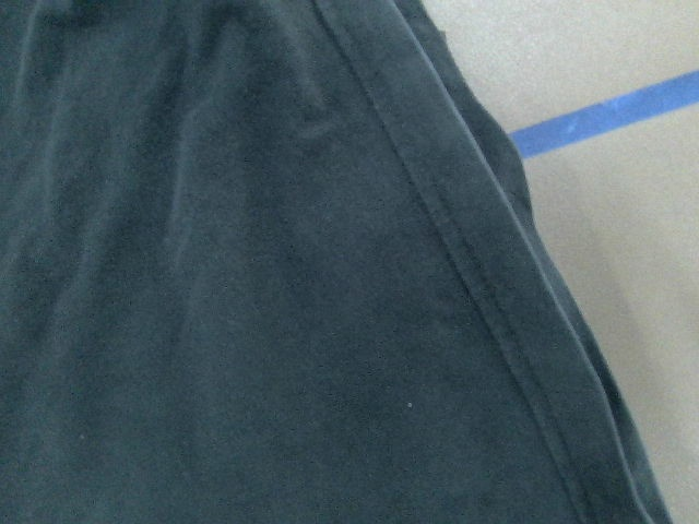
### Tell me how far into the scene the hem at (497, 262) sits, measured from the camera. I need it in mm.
151mm

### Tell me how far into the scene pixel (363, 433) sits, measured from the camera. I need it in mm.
159mm

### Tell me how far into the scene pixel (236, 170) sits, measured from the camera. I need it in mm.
167mm

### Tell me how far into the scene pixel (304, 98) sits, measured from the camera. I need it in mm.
165mm

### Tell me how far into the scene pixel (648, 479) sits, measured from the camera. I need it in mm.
147mm

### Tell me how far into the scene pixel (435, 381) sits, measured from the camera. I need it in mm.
155mm

